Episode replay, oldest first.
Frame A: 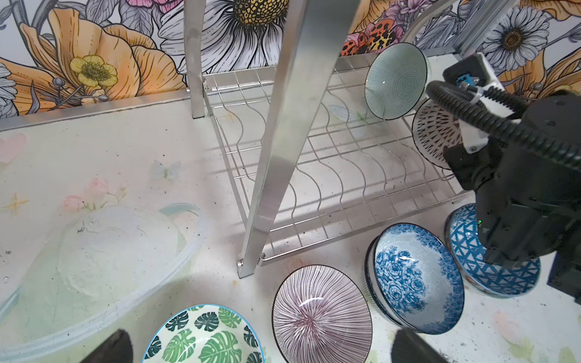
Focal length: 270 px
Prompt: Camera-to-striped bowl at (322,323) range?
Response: About 33.5 centimetres.

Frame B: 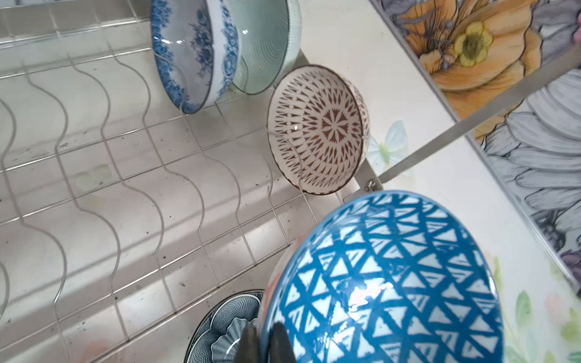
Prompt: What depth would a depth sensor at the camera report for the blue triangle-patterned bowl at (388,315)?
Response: About 14.3 centimetres.

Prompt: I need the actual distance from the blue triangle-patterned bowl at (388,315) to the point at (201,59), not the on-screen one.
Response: About 28.2 centimetres.

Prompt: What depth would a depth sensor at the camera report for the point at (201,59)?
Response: About 29.1 centimetres.

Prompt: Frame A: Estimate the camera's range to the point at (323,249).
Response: About 39.6 centimetres.

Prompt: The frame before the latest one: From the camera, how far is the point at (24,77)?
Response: About 36.5 centimetres.

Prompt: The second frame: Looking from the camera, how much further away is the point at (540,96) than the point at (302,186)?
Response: About 18.3 centimetres.

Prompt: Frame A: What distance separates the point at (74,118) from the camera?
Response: About 40.4 centimetres.

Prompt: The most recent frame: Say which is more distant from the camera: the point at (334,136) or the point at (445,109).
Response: The point at (445,109).

